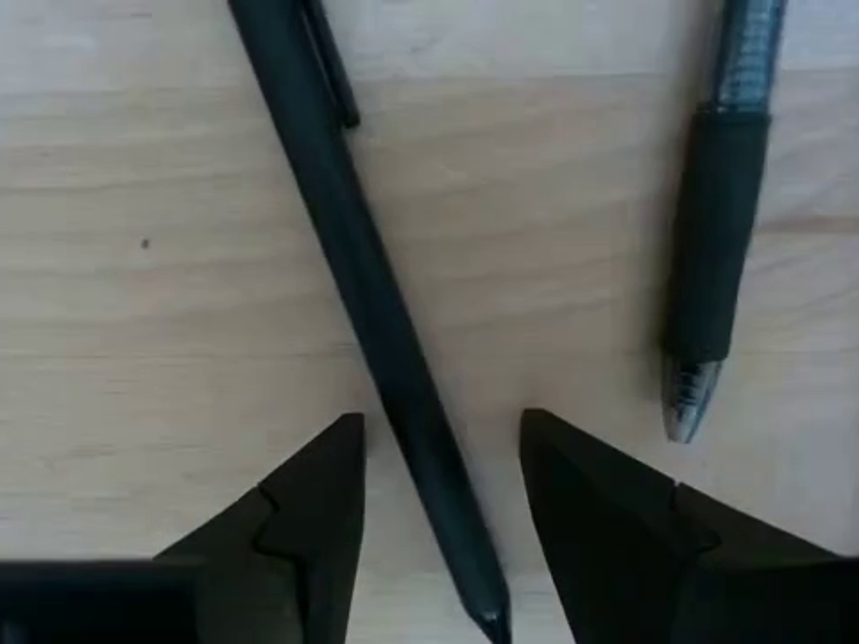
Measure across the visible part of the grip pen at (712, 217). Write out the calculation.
True size: about 1.2 cm
Opposite edges: (675, 211), (752, 224)
Apparent size = sqrt((752 - 675)^2 + (224 - 211)^2) = 78 px
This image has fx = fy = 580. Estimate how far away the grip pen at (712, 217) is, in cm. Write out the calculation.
Depth = focal length * true size / apparent size = 580 * 1.2 / 78 = 8.9 cm
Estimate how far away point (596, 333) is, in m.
0.105
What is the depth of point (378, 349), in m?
0.103
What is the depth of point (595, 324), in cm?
10.4
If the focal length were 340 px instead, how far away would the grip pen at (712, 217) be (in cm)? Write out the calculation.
Depth = focal length * true size / apparent size = 340 * 1.2 / 78 = 5.2 cm
